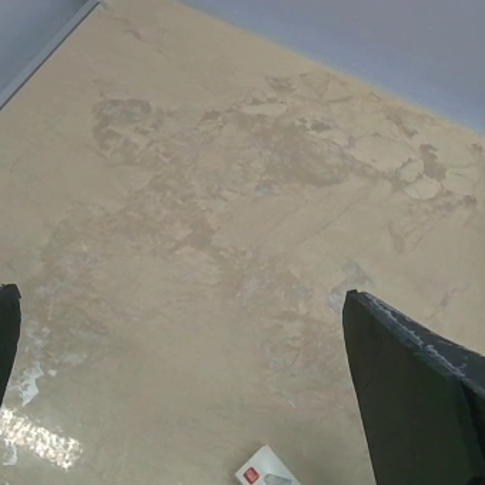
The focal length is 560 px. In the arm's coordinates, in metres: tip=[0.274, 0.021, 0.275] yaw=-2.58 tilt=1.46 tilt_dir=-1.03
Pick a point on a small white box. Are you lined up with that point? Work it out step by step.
Small white box: at (264, 475)
Where the gripper would land if lowered vertically: (120, 478)
Gap right in the image ~ 0.093 m
Gap up in the image ~ 0.001 m
Image right, in the arm's axes = (cos(yaw), sin(yaw)) = (cos(-2.58), sin(-2.58)) = (-0.846, -0.533)
Image up, in the arm's axes = (-sin(yaw), cos(yaw)) = (0.533, -0.846)
Move = gap right * image right + gap up * image up = 0.093 * (-0.846, -0.533) + 0.001 * (0.533, -0.846) = (-0.078, -0.050) m
New position = tip + move = (0.274, 0.021) + (-0.078, -0.050) = (0.196, -0.029) m
Length of the move = sqrt((-0.078)**2 + (-0.050)**2) = 0.093 m
Lined up (within 0.02 m)? 0.093 >= 0.02, so no
